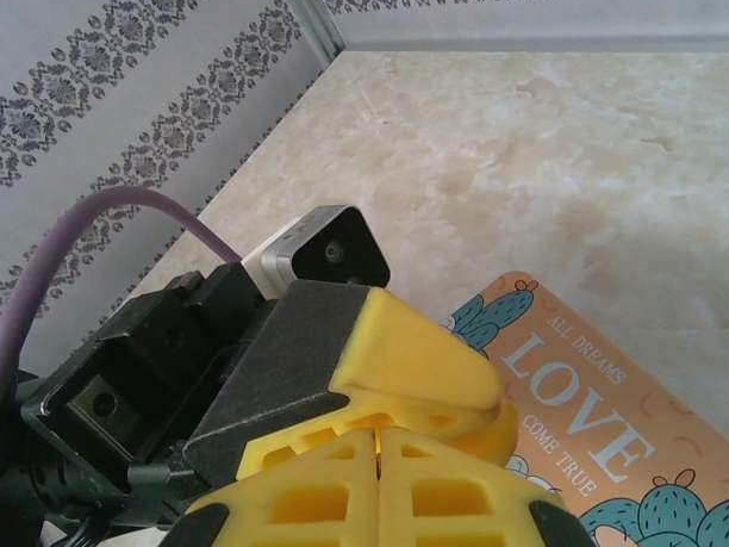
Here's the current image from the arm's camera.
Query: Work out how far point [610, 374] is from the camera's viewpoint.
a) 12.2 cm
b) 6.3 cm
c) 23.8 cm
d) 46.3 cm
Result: c
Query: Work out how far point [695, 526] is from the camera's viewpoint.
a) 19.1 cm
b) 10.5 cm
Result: a
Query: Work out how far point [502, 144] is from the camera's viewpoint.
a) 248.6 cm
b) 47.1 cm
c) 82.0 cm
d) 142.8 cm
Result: b
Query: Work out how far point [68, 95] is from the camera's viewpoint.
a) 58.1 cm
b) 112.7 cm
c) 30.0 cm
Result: a
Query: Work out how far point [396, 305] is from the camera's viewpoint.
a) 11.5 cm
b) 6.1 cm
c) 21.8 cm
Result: a
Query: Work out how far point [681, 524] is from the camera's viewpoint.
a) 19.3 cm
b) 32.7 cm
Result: a
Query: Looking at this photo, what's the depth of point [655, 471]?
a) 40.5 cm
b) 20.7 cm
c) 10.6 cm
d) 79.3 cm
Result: b
